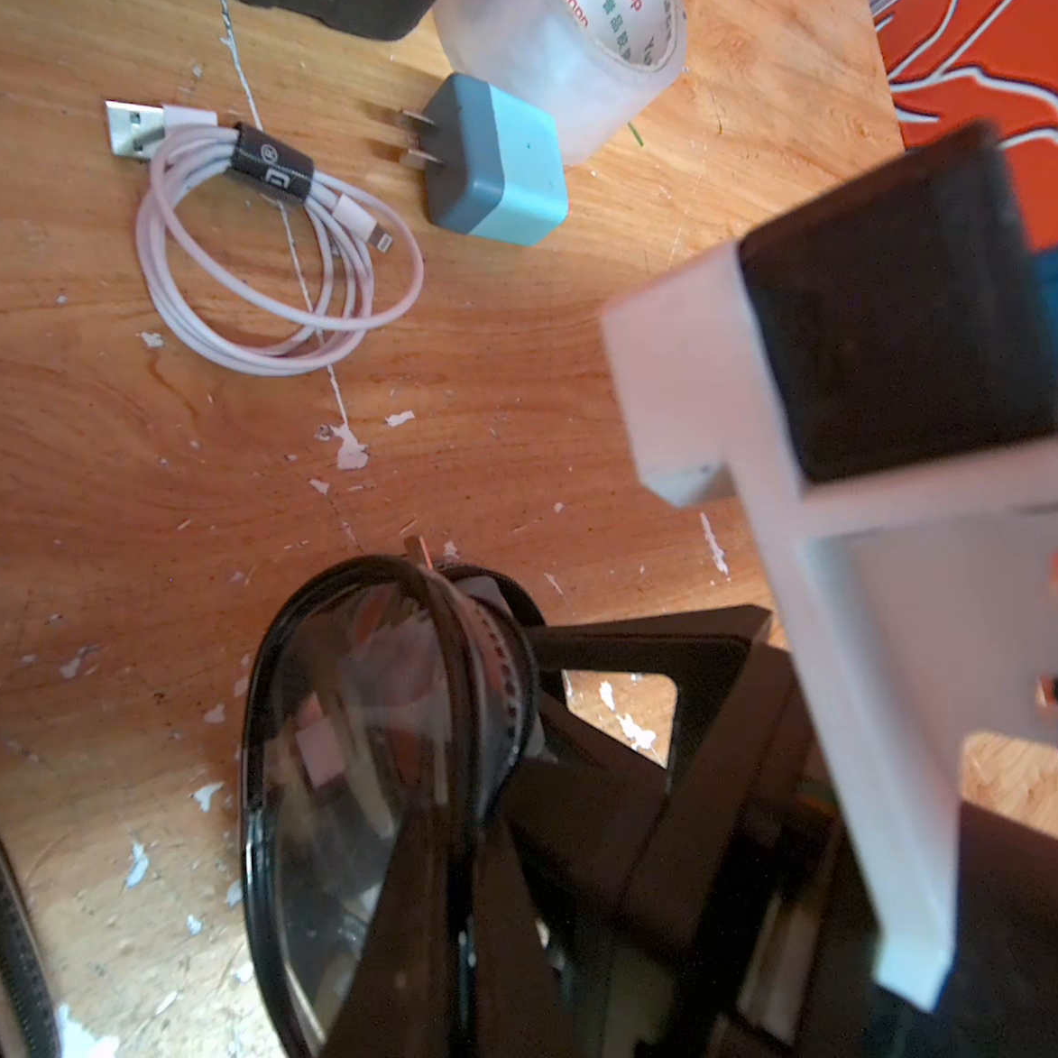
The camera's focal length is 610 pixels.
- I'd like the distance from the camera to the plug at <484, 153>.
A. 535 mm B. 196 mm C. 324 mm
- B
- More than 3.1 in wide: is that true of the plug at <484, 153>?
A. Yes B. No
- B
